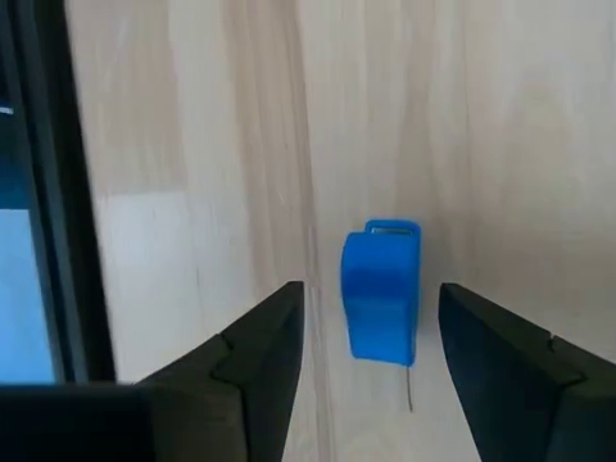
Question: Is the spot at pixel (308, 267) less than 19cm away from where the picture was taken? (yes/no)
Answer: yes

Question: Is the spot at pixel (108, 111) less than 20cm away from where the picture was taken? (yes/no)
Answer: yes

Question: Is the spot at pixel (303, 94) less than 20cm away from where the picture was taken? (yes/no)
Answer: yes

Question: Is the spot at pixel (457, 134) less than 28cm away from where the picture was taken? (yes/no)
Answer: yes

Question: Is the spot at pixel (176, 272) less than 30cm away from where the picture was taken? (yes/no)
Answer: yes

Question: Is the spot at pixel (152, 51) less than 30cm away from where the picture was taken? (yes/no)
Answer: yes

